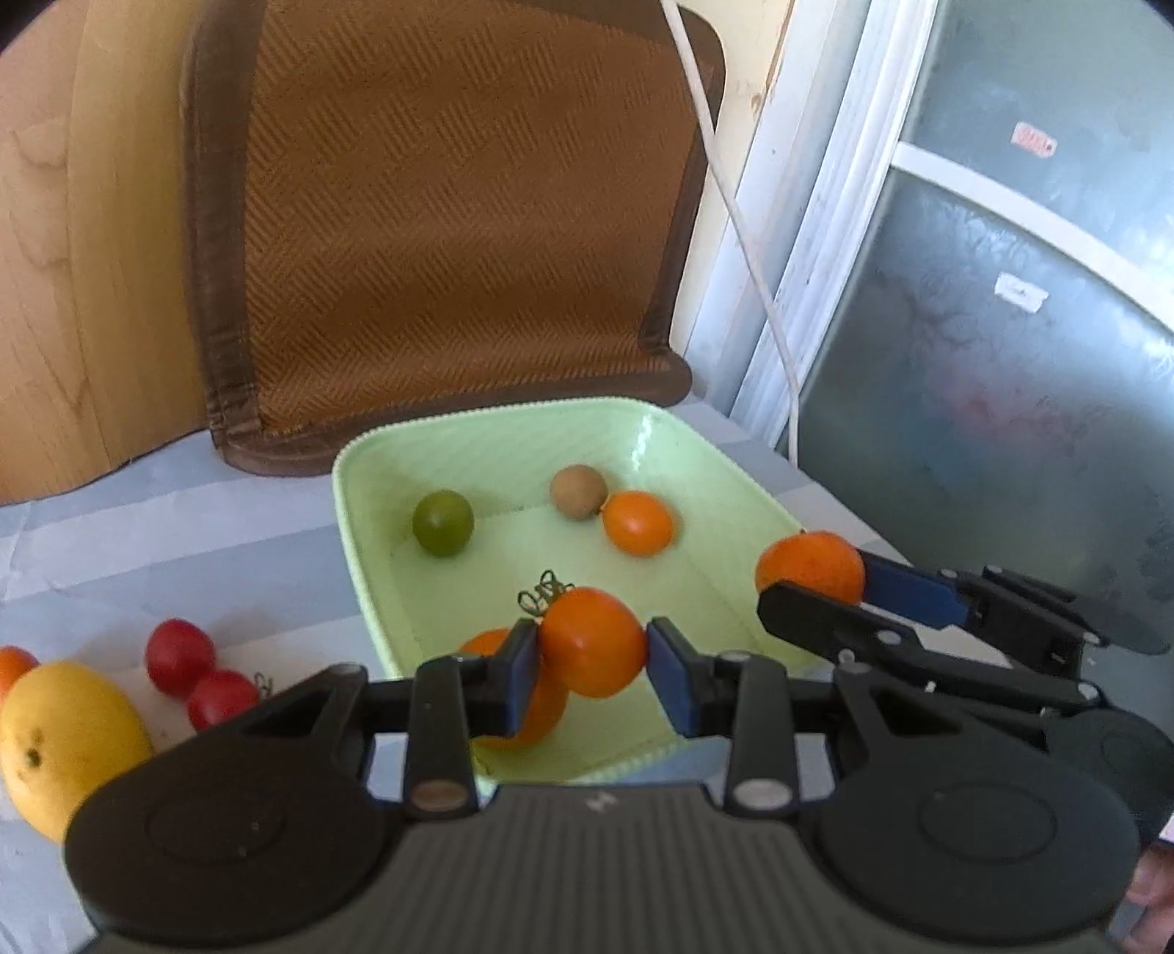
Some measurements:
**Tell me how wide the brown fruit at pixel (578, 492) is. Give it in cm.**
around 2.8 centimetres

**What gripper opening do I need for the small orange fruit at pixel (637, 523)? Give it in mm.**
around 36 millimetres

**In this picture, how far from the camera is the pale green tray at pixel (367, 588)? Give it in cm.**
around 15.8 centimetres

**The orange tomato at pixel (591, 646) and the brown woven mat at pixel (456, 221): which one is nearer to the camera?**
the orange tomato

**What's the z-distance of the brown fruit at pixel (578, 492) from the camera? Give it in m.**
around 0.267 metres

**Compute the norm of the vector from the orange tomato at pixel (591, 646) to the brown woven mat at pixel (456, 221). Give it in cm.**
around 29.2 centimetres

